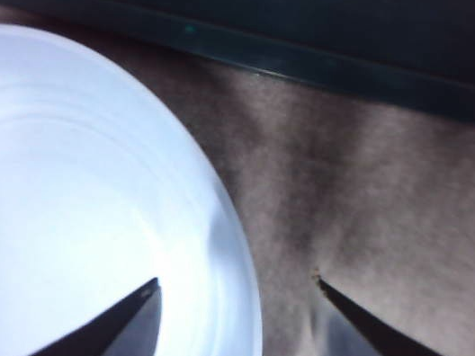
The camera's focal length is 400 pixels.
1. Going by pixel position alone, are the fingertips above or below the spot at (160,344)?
above
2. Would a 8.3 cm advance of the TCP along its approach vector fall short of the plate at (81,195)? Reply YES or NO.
NO
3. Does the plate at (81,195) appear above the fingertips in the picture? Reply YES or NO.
YES
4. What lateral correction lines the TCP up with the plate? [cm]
left 6.4 cm
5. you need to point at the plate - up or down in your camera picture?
up
